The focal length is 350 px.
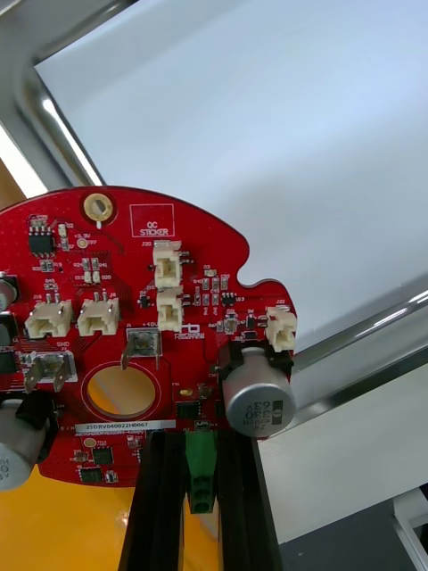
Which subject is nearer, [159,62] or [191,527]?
[159,62]

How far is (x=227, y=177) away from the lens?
192mm

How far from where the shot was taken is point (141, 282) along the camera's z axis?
9.0 cm

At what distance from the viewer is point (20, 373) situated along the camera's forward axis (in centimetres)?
9.7

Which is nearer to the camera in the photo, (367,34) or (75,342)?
(75,342)

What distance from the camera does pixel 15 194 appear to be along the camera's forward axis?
19.4 centimetres

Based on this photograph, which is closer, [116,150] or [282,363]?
[282,363]

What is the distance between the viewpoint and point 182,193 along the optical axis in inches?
7.62

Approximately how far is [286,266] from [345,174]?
60mm

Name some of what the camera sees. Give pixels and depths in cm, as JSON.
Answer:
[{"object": "round red circuit board", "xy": [143, 320], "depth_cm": 9.4}]

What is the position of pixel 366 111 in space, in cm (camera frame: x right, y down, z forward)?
(8.5, -8.7, 18.4)

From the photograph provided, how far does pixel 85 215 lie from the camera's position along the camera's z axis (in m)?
0.083

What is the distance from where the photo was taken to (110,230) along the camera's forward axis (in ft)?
0.277

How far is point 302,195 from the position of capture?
195 millimetres

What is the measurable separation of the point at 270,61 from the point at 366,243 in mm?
112

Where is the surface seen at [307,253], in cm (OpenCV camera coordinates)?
(5.9, -1.3, 20.5)

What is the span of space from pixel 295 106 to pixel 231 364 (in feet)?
0.496

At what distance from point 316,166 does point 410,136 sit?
52 millimetres
